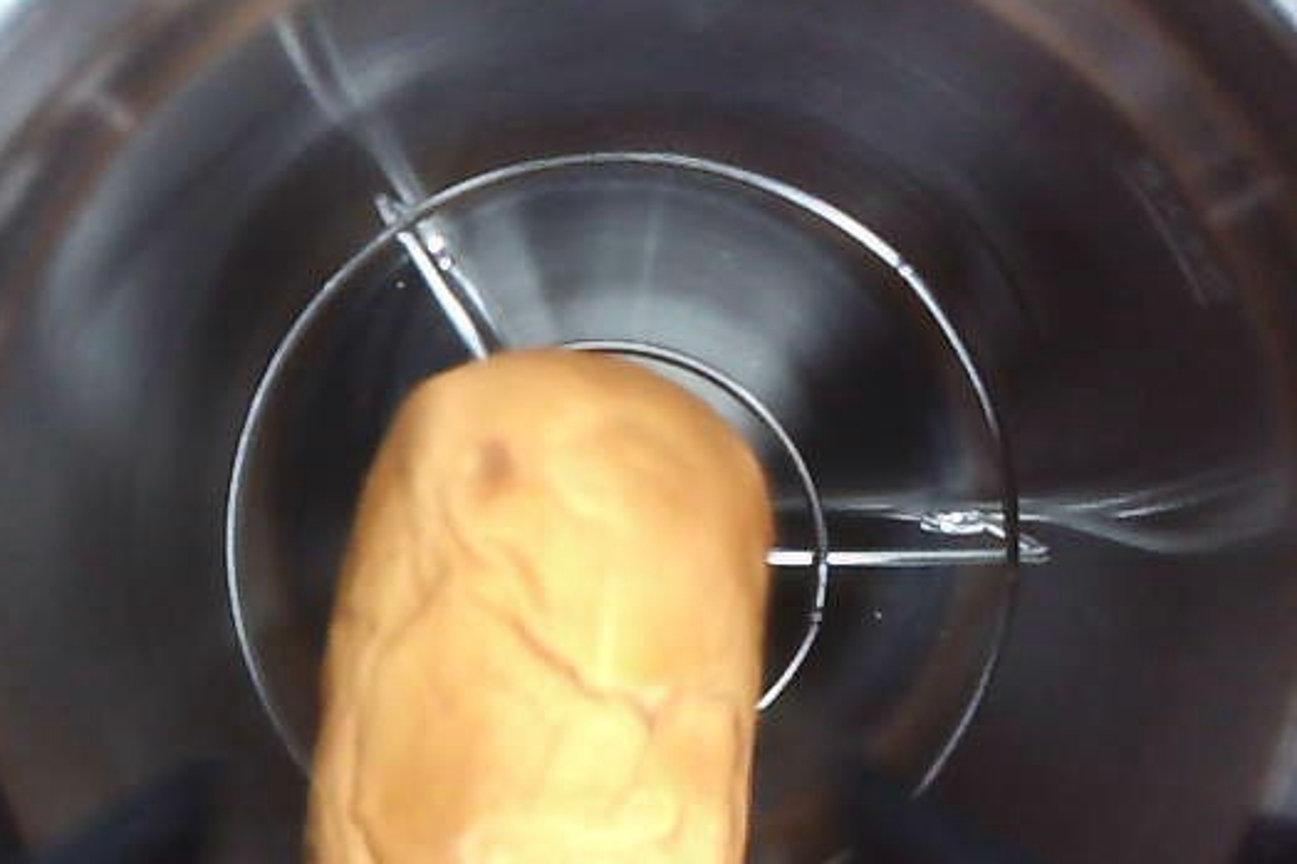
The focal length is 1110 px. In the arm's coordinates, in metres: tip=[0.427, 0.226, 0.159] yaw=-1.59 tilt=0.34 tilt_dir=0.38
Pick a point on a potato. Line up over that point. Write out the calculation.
Potato: at (543, 753)
Spot straight below the gripper: (533, 792)
Offset right in the picture ~ 0.003 m
Offset up in the picture ~ 0.009 m
Picture right, in the arm's axes = (cos(yaw), sin(yaw)) = (cos(-1.59), sin(-1.59)) = (-0.019, -1.000)
Picture up, in the arm's axes = (-sin(yaw), cos(yaw)) = (1.000, -0.019)
Move = offset right * picture right + offset up * picture up = 0.003 * (-0.019, -1.000) + 0.009 * (1.000, -0.019) = (0.009, -0.003) m
Target = tip + move = (0.427, 0.226) + (0.009, -0.003) = (0.436, 0.223) m
Distance to move = sqrt(0.009**2 + (-0.003)**2) = 0.009 m
Lined up to begin with (within 0.02 m)? 0.009 < 0.02, so yes
